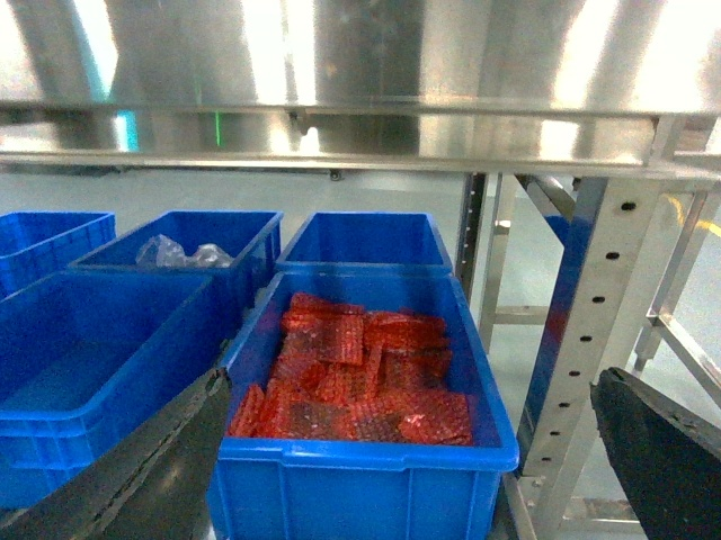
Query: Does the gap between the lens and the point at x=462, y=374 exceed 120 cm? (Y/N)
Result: N
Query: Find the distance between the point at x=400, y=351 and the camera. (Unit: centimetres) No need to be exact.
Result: It's roughly 79 cm from the lens.
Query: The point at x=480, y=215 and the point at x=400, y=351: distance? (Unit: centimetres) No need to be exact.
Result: ~47 cm
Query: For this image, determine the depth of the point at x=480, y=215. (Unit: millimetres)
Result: Approximately 1096 mm.
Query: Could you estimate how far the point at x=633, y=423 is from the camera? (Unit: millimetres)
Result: I'd estimate 87 mm.
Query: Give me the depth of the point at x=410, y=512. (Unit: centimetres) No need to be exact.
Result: The point at x=410, y=512 sits about 48 cm away.
